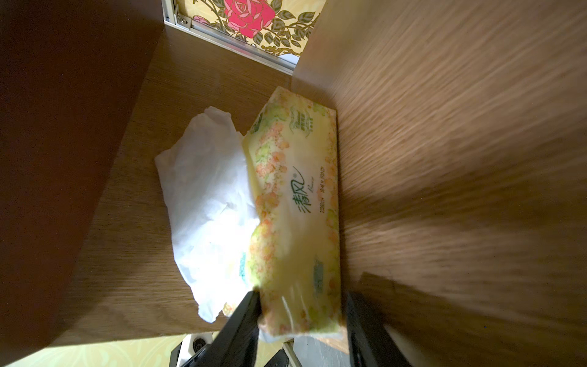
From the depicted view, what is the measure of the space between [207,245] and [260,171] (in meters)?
0.055

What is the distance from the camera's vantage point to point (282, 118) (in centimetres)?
11.8

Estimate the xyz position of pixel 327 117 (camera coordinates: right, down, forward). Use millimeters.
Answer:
(18, -41, 135)

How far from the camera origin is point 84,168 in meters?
0.125

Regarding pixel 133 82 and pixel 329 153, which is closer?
pixel 329 153

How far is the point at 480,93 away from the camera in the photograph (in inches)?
2.57

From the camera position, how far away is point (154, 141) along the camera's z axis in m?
0.174

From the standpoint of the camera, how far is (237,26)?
51.4 cm

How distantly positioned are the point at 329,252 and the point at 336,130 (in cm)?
7.4

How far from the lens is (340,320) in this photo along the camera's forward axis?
0.346 ft

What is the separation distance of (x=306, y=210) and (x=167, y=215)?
119mm

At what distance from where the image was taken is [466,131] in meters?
0.068

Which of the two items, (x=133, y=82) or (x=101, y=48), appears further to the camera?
(x=133, y=82)

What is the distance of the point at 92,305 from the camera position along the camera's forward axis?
0.423ft

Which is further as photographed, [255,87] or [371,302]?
[255,87]

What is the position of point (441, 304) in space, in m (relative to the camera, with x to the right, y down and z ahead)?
(0.046, 0.036, 0.066)

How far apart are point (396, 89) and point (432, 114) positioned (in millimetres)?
25

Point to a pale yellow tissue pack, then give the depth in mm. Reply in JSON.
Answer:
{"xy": [295, 197], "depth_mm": 109}
